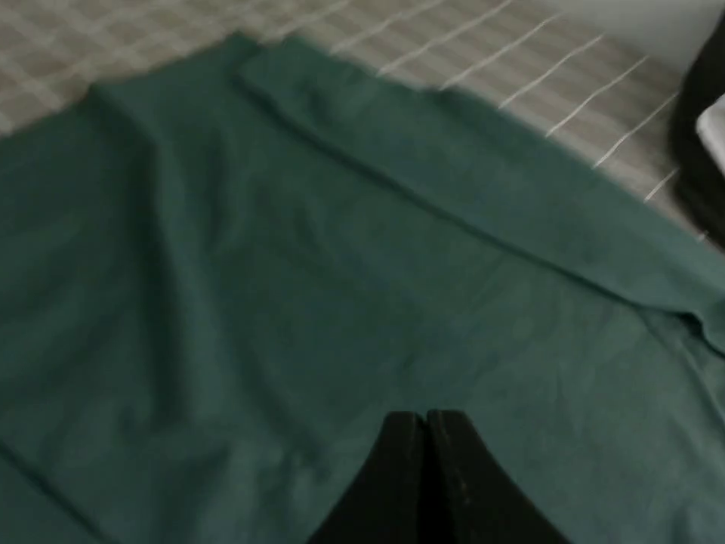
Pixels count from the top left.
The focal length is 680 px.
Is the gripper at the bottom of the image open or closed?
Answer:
Closed, or very nearly so
Looking at this photo, what's the depth of the green fabric located at (284,265) (inches)? Digits only.
Answer:
16.8
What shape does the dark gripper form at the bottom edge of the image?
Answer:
It forms a roughly triangular shape that narrows toward the top.
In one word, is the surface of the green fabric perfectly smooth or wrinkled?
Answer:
Wrinkled
